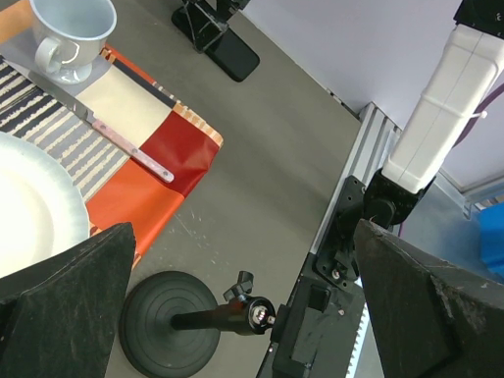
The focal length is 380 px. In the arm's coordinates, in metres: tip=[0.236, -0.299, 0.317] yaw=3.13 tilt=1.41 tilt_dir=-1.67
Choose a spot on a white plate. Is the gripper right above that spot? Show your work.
White plate: at (3, 208)
Where the gripper would land: (104, 331)
Gap right in the image ~ -0.116 m
Gap up in the image ~ 0.100 m
Image right, in the arm's axes = (cos(yaw), sin(yaw)) = (cos(3.13), sin(3.13)) = (-1.000, 0.012)
Image up, in the arm's axes = (-sin(yaw), cos(yaw)) = (-0.012, -1.000)
Move = gap right * image right + gap up * image up = -0.116 * (-1.000, 0.012) + 0.100 * (-0.012, -1.000) = (0.115, -0.101) m
Target = tip + move = (0.236, -0.299) + (0.115, -0.101) = (0.351, -0.400) m
Distance to move = sqrt(0.115**2 + (-0.101)**2) = 0.153 m
Lined up (within 0.02 m)? 0.153 >= 0.02, so no
